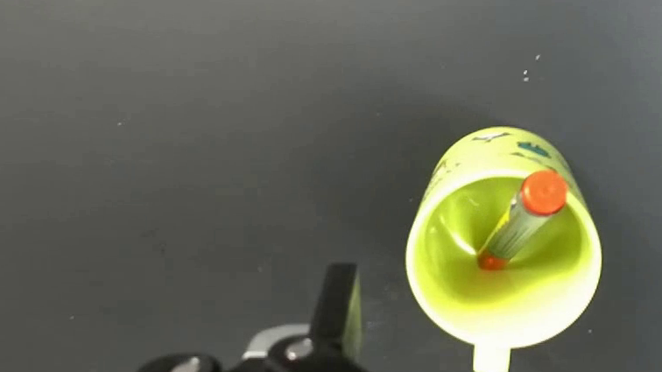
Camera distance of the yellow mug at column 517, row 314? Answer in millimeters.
302 millimeters
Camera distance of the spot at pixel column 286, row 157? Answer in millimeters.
395 millimeters
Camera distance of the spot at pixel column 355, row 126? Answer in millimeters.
378 millimeters
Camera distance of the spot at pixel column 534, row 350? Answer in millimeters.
398 millimeters
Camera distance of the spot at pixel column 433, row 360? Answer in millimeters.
416 millimeters
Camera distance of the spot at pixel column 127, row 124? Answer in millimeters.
414 millimeters
